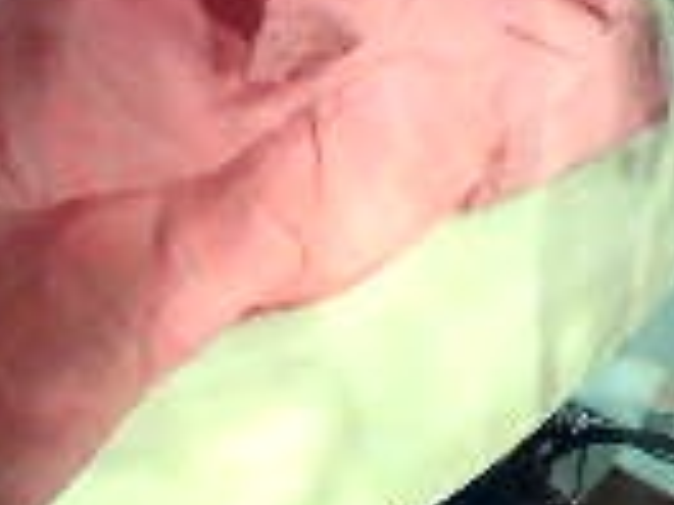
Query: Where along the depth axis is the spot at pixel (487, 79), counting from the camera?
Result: Looks like 18.3 cm.
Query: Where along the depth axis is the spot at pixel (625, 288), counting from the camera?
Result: Looks like 40.2 cm.
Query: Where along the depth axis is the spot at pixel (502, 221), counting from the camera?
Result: Looks like 26.3 cm.
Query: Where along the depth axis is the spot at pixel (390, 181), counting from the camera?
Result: Looks like 16.5 cm.
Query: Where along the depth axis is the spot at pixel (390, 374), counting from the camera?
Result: Looks like 25.5 cm.
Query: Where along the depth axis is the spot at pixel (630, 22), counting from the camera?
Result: Looks like 26.9 cm.
